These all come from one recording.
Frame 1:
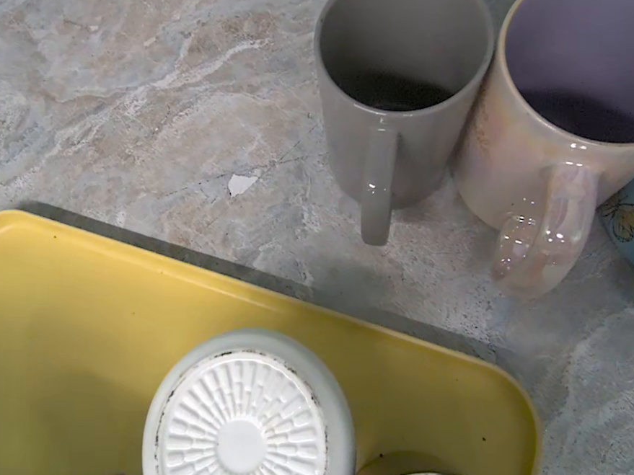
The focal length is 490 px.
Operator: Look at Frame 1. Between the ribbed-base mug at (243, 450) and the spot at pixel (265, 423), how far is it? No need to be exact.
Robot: 13 mm
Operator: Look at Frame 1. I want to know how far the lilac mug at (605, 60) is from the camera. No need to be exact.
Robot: 266 mm
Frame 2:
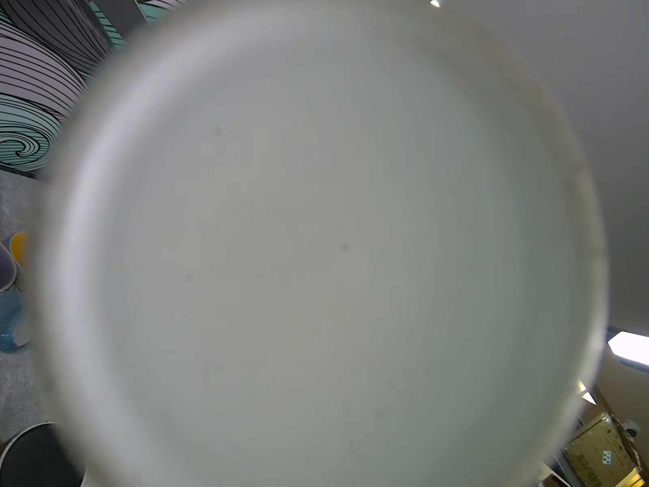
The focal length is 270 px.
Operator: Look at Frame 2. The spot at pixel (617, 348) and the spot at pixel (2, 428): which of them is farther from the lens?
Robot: the spot at pixel (617, 348)
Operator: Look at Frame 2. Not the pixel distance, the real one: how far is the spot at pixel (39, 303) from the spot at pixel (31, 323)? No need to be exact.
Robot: 15 mm
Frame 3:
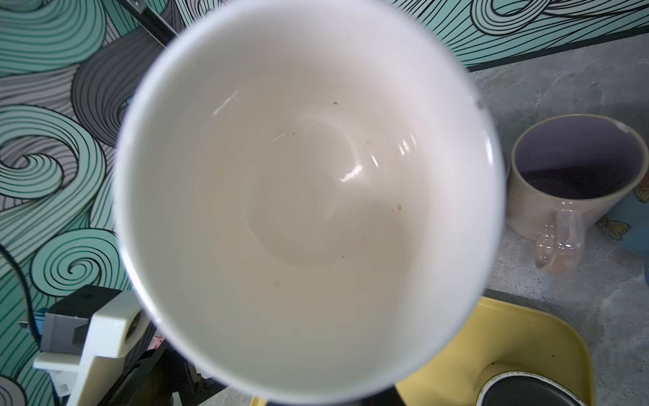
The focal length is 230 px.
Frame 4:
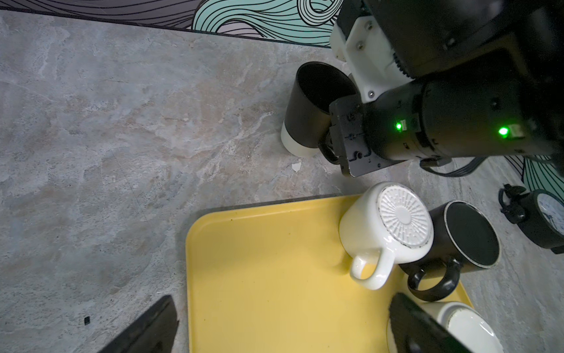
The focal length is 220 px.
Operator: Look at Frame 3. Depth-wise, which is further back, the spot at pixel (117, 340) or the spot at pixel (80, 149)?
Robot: the spot at pixel (80, 149)
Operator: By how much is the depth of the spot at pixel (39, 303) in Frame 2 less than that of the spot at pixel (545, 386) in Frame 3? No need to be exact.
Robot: 101 mm
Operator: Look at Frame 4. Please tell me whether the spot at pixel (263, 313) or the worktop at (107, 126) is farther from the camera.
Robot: the worktop at (107, 126)
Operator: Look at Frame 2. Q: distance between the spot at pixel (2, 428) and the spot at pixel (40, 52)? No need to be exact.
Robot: 527 mm
